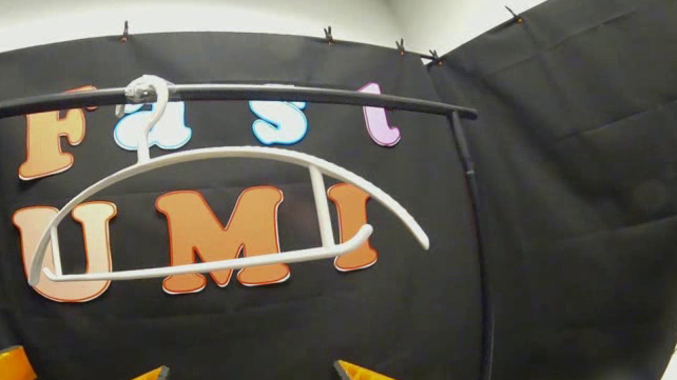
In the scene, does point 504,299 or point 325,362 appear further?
point 504,299

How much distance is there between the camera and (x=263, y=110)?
1061 mm

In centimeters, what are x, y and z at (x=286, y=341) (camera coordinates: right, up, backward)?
(-12.7, -48.9, -86.3)

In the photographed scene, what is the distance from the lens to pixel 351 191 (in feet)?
3.65

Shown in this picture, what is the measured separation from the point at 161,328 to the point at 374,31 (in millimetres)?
2758

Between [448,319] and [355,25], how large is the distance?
7.905ft

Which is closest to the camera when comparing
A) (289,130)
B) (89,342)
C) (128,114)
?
(89,342)

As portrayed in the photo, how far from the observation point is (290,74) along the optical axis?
3.885ft

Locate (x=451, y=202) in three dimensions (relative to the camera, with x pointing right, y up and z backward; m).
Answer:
(0.482, -0.052, -1.363)

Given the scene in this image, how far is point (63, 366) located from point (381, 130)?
4.568 ft

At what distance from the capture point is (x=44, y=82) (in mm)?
744

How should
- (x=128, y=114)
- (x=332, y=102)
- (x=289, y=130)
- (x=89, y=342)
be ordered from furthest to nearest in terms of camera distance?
(x=289, y=130) → (x=128, y=114) → (x=89, y=342) → (x=332, y=102)

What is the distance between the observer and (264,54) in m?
1.17

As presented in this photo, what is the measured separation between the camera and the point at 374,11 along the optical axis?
264.0cm

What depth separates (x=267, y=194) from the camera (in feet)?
3.13

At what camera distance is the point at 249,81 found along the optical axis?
1.09 meters

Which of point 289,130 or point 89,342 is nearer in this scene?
point 89,342

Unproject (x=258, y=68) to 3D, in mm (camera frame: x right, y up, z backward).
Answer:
(-263, 504, -1128)

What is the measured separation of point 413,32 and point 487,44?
1314 millimetres

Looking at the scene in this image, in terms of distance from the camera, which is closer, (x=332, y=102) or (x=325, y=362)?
(x=332, y=102)

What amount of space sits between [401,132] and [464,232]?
527mm

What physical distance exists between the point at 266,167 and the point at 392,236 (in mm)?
498

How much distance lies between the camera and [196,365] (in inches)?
28.91
